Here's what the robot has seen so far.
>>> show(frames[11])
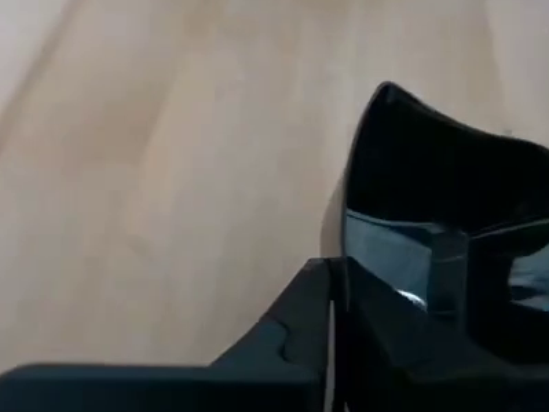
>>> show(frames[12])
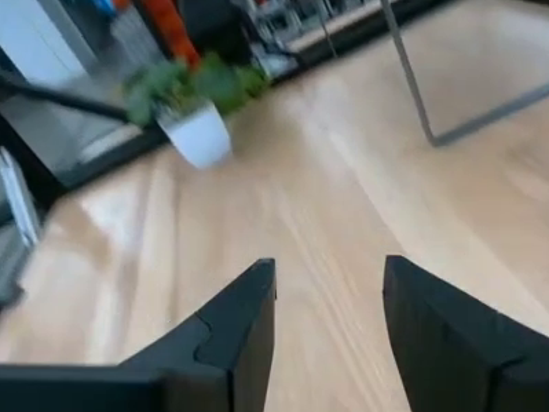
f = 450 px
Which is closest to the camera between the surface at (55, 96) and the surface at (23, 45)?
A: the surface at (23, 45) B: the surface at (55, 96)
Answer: B
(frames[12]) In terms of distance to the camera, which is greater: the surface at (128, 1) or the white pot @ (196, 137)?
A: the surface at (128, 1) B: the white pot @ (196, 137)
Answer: A
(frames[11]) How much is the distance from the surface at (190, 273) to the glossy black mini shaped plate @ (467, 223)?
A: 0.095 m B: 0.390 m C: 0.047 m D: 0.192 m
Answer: A
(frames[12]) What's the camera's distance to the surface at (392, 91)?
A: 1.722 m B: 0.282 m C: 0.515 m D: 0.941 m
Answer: C
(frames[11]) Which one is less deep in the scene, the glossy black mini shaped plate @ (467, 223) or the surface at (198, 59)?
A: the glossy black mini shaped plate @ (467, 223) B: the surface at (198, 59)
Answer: A
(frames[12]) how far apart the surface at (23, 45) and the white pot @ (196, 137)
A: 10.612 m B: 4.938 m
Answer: B
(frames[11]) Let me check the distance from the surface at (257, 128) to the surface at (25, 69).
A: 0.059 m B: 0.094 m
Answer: B
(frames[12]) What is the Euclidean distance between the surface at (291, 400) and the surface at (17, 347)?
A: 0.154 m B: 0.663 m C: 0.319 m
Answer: C
